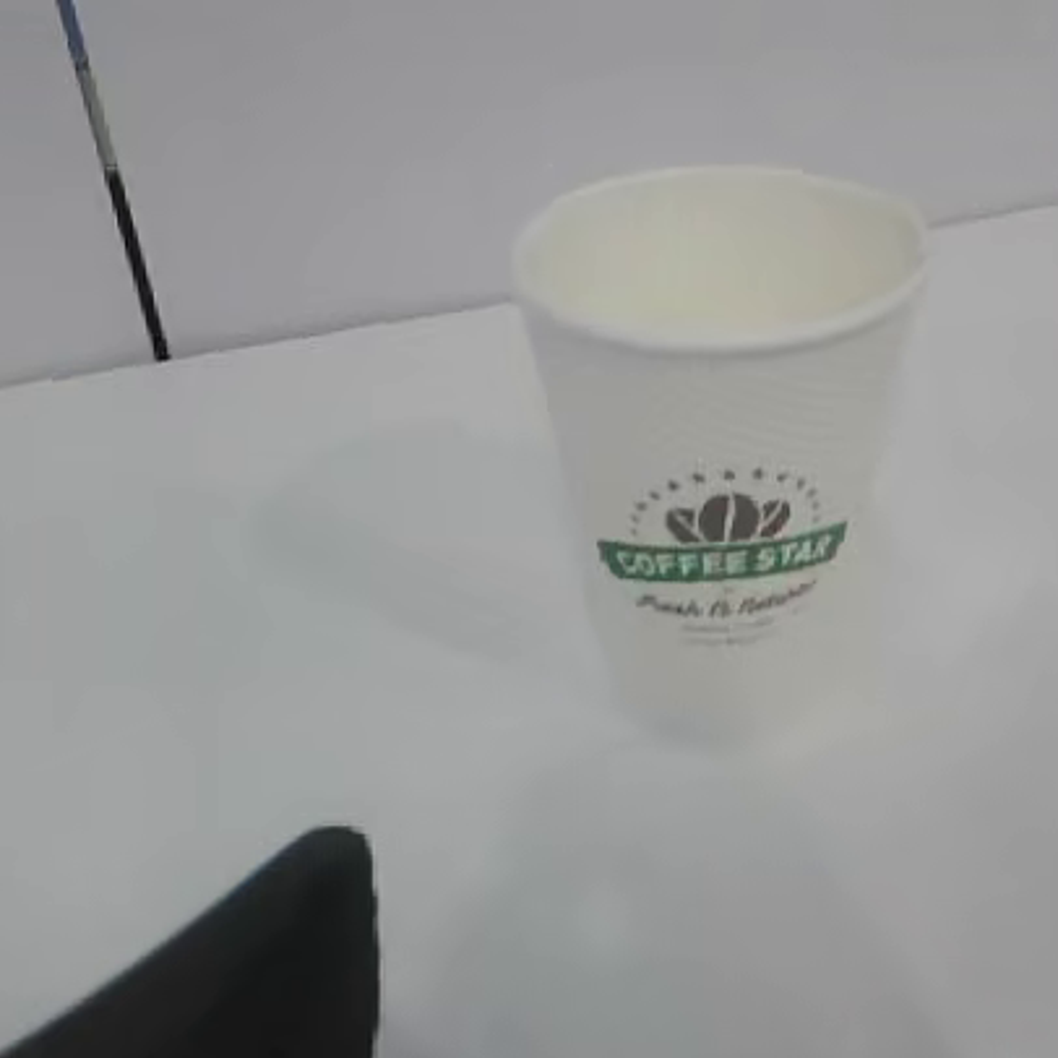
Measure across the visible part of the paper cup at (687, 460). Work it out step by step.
True size ≈ 12.8 cm
Endpoints: (647, 712), (734, 169)
Size in the image = √((734 − 647)² + (712 − 169)²) = 550 px
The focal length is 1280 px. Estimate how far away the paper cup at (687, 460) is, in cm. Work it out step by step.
Distance from the camera = focal length × true size / size in the image = 1280 × 12.8 / 550 = 29.8 cm
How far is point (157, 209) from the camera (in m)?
0.434
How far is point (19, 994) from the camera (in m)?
0.253
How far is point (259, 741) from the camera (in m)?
0.309
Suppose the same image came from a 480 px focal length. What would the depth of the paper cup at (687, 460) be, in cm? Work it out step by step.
Distance from the camera = focal length × true size / size in the image = 480 × 12.8 / 550 = 11.2 cm
